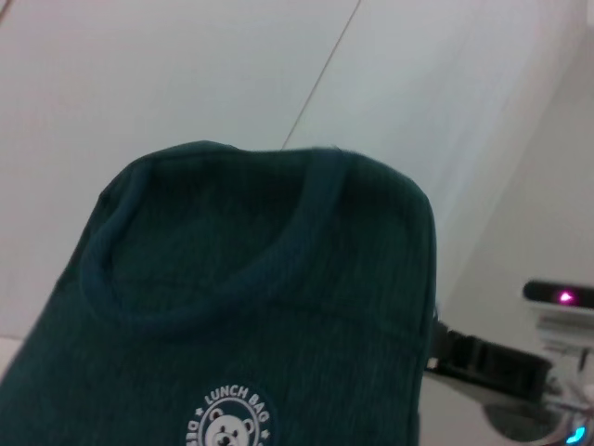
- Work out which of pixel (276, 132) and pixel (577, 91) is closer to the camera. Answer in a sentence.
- Pixel (276, 132) is in front.
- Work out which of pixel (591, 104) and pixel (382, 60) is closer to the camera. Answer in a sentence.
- Pixel (382, 60) is in front.
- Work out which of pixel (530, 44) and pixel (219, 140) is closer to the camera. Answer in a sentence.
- Pixel (219, 140) is in front.
